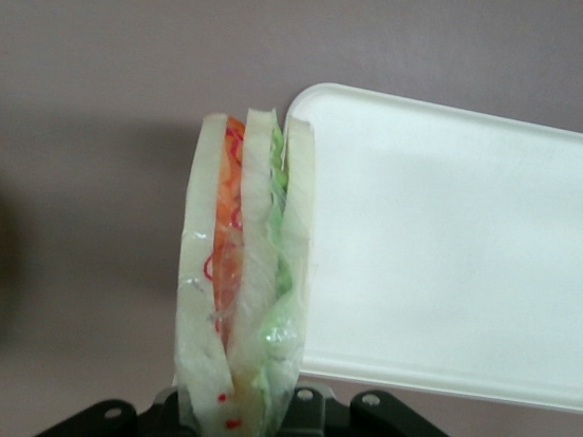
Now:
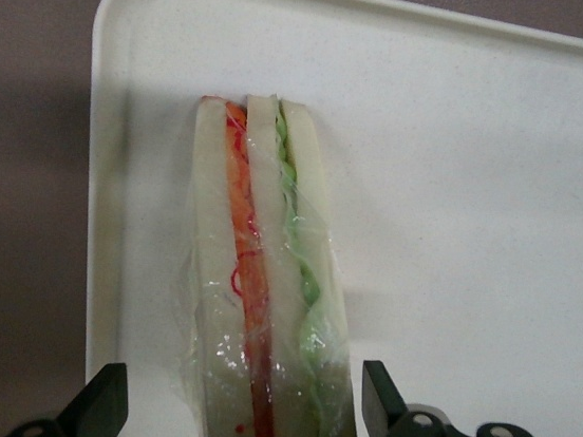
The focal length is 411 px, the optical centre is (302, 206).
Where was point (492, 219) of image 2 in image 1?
[484, 216]
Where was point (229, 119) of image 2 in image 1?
moved
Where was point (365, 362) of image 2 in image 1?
on the gripper
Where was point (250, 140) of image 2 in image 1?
moved
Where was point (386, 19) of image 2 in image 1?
[428, 110]
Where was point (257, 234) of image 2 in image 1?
moved
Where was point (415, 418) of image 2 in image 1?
on the gripper
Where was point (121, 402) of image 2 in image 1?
on the gripper
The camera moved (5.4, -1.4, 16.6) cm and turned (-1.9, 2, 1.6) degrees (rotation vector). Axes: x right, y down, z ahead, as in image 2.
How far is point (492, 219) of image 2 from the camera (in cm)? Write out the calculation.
Match in image 1: (484, 216)
Lens distortion: small
With the camera's turn undone = (484, 216) rotated by (1.9, -2, -1.6) degrees = (467, 198)
Shift in x = 467 − 492 = -25 px
Pixels from centre = 467 − 302 = 165 px
Depth = (focal length × move right − pixels from centre × move ahead) ÷ shift = (411 × 5.4 − 165 × 16.6) ÷ (-25) = (2219.4 − 2739) ÷ (-25) = -519.6 ÷ (-25) = 20.8 cm
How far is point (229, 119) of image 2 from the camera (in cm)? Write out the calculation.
Match in image 1: it moved, so can't triangulate
Depth by eye ≈ 16.0 cm
